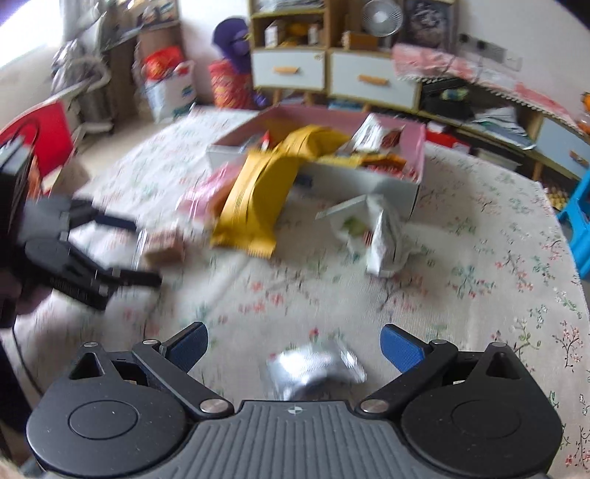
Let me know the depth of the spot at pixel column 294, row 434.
4.8 centimetres.
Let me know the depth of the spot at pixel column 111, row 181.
37.0 centimetres.
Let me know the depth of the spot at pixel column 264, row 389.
16.0 centimetres.
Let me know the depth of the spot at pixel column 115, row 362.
7.0 centimetres.
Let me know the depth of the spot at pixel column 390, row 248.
19.8 centimetres.
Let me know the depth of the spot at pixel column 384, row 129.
29.6 centimetres.
